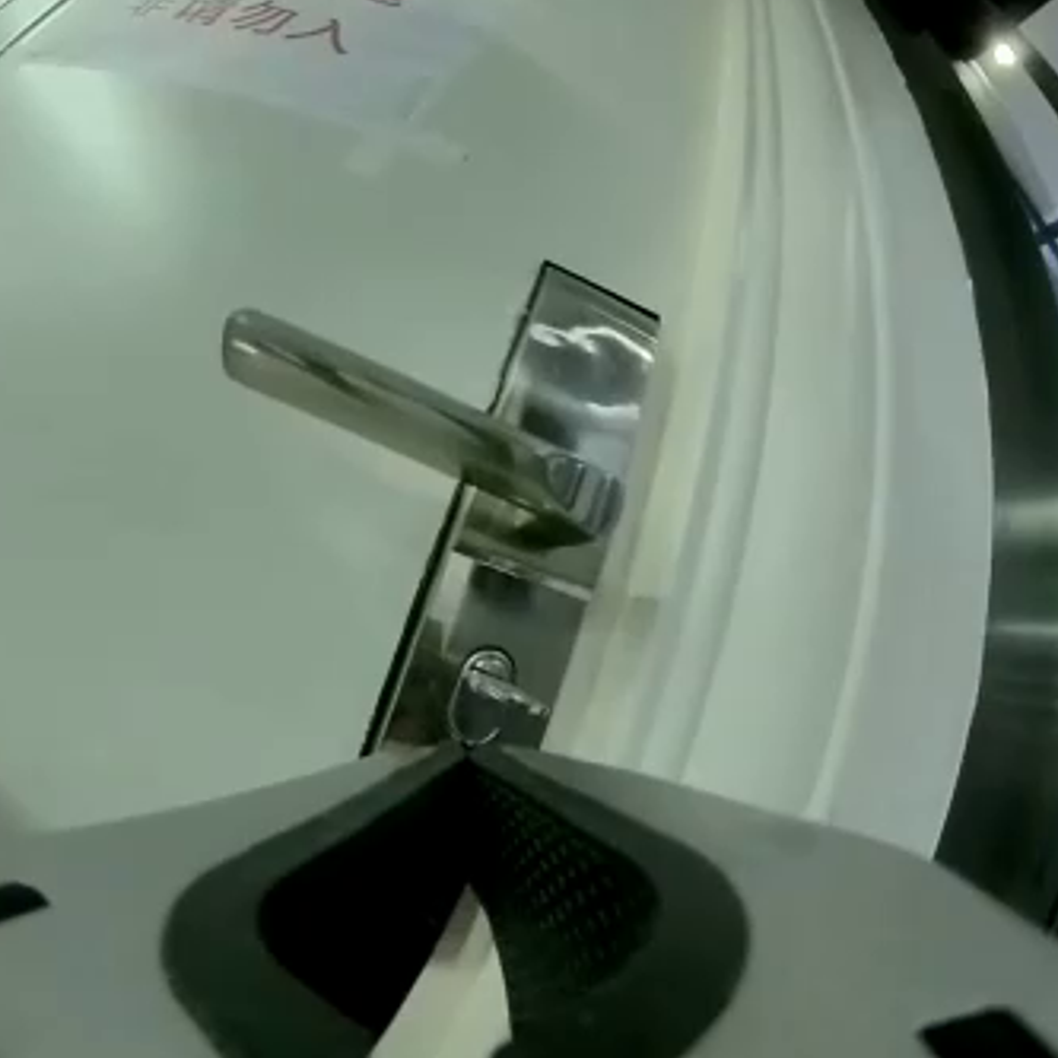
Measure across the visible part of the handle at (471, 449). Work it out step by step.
Real span ~ 13.0 cm
Endpoints: (223, 330), (615, 519)
Span in the image = sqrt((615 - 223)**2 + (519 - 330)**2) = 435 px
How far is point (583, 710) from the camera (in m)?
0.194
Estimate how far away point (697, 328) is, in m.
0.232
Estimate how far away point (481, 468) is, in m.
0.143
